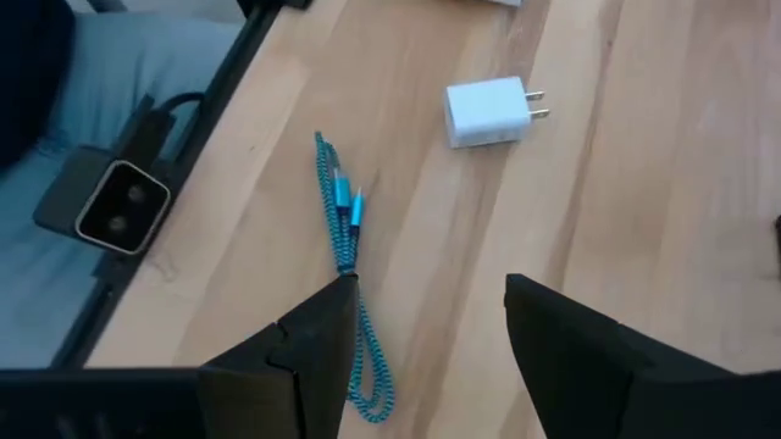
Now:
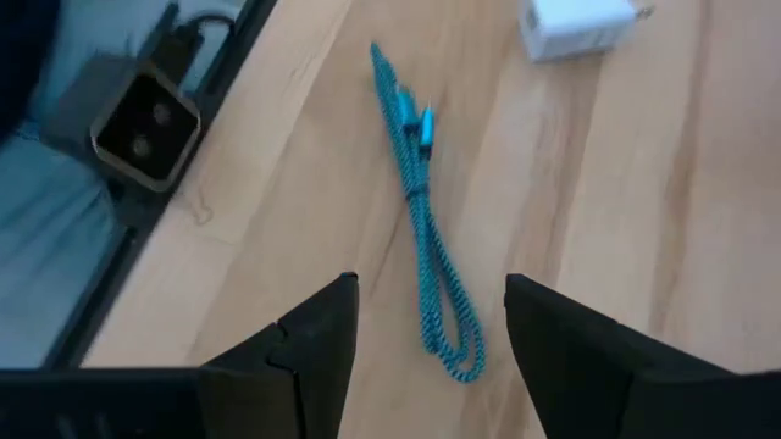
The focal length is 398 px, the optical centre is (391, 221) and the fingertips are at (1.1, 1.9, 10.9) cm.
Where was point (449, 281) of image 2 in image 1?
[368, 341]
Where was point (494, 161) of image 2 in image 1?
[413, 238]
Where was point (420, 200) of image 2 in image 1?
[348, 273]
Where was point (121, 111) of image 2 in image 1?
[101, 197]
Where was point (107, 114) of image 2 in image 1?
[90, 201]
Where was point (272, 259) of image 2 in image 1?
[227, 314]
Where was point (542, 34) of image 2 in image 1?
[456, 131]
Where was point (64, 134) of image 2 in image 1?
[52, 222]
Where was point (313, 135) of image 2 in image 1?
[265, 207]
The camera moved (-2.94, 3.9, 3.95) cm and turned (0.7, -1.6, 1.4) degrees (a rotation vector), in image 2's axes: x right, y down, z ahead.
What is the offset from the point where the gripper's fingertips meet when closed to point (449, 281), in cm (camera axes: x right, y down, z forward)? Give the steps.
Same point in image 1: (368, 341)
Lens distortion: small
Without the rotation = (368, 341) rotated by (-0.7, 1.6, -1.4) degrees = (382, 347)
Shift in x = 382 - 449 = -67 px
Pixels from centre = 382 - 391 = -9 px
Depth = (focal length · move right - pixels from centre · move ahead) / shift = (398 · (-2.94) - (-9) · 3.95) / (-67) = (-1170.12 - (-35.55)) / (-67) = -1134.57 / (-67) = 16.9 cm
Right of the camera = (x - centre x) · depth / focal length = (449 - 391) · 16.9 / 398 = 2.5 cm
Down from the camera = (y - centre y) · depth / focal length = (281 - 221) · 16.9 / 398 = 2.5 cm
From the fingertips = (right, down, depth) - fingertips = (2.5, 2.5, 16.9) - (1.1, 1.9, 10.9) = (1.4, 0.6, 6.0) cm
Between the fingers? no
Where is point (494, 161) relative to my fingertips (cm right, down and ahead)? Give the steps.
Same point in image 1: (413, 238)
Lens distortion: small
Without the rotation = (413, 238) rotated by (-0.7, 1.6, -1.4) degrees = (425, 242)
Shift in y = 242 - 161 = 81 px
Pixels from centre = 242 - 221 = 21 px
Depth = (focal length · move down - pixels from centre · move ahead) / shift = (398 · 3.9 - 21 · 3.95) / 81 = (1552.2 - 82.95) / 81 = 1469.25 / 81 = 18.1 cm
Right of the camera = (x - centre x) · depth / focal length = (494 - 391) · 18.1 / 398 = 4.7 cm
Down from the camera = (y - centre y) · depth / focal length = (161 - 221) · 18.1 / 398 = -2.7 cm
From the fingertips = (right, down, depth) - fingertips = (4.7, -2.7, 18.1) - (1.1, 1.9, 10.9) = (3.6, -4.6, 7.2) cm
Between the fingers? no
